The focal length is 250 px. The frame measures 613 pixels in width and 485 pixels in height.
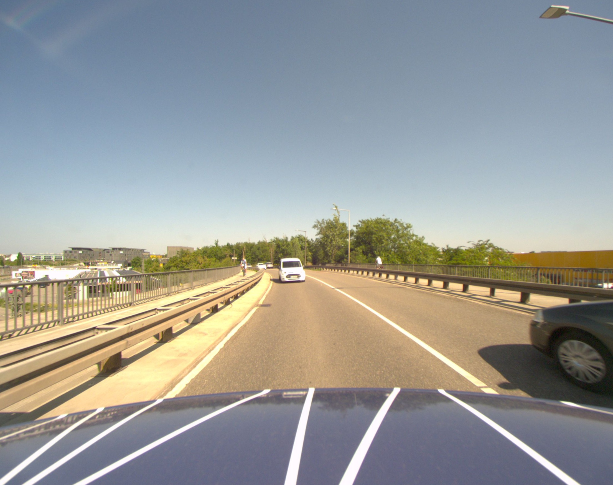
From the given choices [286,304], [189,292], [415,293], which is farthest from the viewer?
[189,292]

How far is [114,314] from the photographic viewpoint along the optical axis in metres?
7.36

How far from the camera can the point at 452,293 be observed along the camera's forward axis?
10.7m

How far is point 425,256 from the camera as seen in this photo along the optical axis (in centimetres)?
3524

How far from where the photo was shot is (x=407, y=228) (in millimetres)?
37995

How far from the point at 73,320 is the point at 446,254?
45.2 metres

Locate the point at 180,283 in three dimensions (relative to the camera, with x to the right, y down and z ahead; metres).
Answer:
(-5.56, 1.81, 11.21)

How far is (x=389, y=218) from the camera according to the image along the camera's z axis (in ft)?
125

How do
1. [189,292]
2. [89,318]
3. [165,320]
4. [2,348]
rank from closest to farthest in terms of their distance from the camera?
[165,320] < [2,348] < [89,318] < [189,292]

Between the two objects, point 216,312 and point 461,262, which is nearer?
point 216,312

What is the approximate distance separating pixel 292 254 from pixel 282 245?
3.31 metres

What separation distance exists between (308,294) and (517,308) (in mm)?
8044

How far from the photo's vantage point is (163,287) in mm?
9703

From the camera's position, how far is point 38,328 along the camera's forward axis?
5.79 meters

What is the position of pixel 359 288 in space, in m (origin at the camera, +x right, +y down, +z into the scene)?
(3.08, 2.61, 14.30)

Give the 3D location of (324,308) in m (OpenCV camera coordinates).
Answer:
(0.66, 2.28, 8.66)

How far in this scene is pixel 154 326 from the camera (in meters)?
4.45

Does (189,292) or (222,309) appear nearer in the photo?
(222,309)

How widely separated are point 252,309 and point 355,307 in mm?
3599

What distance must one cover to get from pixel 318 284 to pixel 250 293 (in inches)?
234

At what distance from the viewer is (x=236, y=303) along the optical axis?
952cm

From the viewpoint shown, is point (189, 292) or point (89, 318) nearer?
point (89, 318)

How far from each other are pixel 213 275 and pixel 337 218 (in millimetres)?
29874
